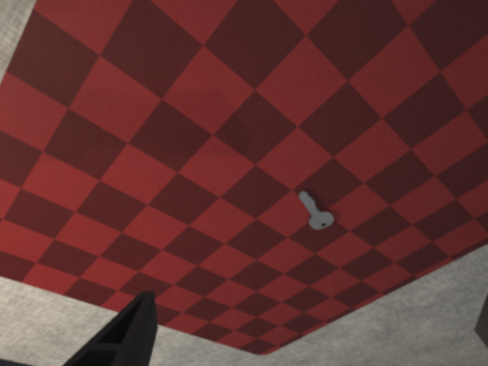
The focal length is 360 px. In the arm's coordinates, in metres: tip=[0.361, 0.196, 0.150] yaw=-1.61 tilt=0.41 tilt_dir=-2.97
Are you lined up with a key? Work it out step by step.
Key: at (316, 214)
Spot straight below the gripper: (256, 89)
Error right in the picture ~ 0.055 m
Error up in the picture ~ -0.105 m
Picture right, in the arm's axes = (cos(yaw), sin(yaw)) = (cos(-1.61), sin(-1.61)) = (-0.039, -0.999)
Picture up, in the arm's axes = (-sin(yaw), cos(yaw)) = (0.999, -0.039)
Move = error right * picture right + error up * picture up = 0.055 * (-0.039, -0.999) + (-0.105) * (0.999, -0.039) = (-0.107, -0.051) m
Target = tip + move = (0.361, 0.196) + (-0.107, -0.051) = (0.254, 0.145) m
Distance to move = sqrt((-0.107)**2 + (-0.051)**2) = 0.119 m
Lined up (within 0.02 m)? 0.119 >= 0.02, so no
